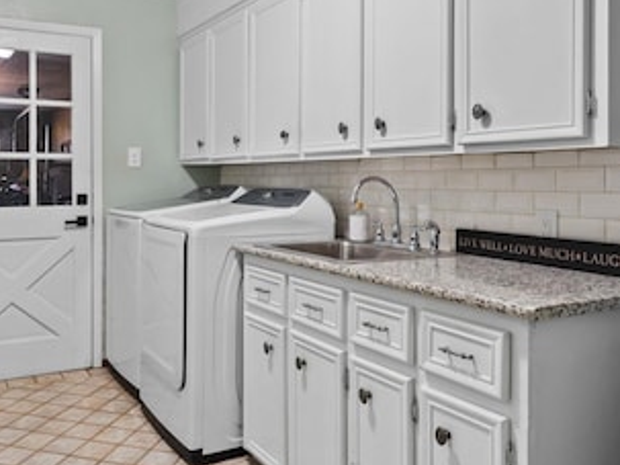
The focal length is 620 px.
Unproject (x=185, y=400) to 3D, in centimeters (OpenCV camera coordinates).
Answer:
(-54, 72, 268)

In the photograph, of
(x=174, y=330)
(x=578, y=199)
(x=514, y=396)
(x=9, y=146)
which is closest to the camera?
(x=514, y=396)

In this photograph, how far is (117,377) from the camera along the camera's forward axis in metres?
3.73

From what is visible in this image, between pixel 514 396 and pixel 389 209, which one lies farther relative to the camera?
pixel 389 209

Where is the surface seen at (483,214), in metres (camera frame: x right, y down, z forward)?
(0.64, -0.07, 2.39)

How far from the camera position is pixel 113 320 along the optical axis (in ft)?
12.3

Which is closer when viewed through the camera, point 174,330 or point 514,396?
point 514,396

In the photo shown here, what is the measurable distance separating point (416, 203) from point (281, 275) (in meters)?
0.71

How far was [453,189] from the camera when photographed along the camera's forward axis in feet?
8.27

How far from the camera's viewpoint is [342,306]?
203cm

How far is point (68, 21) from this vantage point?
3.75m

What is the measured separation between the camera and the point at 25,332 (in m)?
3.70

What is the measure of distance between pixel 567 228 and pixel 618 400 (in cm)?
64

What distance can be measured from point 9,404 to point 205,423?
52.5 inches

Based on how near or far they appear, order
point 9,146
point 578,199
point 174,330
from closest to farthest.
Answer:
point 578,199 → point 174,330 → point 9,146

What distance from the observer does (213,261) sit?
8.68 feet

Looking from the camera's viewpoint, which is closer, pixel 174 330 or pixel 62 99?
pixel 174 330

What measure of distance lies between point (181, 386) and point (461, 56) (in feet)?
5.73

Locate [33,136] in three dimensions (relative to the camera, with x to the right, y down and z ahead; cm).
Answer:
(-171, -59, 368)

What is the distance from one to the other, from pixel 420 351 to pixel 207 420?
1.28 meters

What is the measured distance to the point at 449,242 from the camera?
2.54 m

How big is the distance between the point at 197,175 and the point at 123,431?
6.22ft

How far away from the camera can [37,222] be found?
12.1 feet
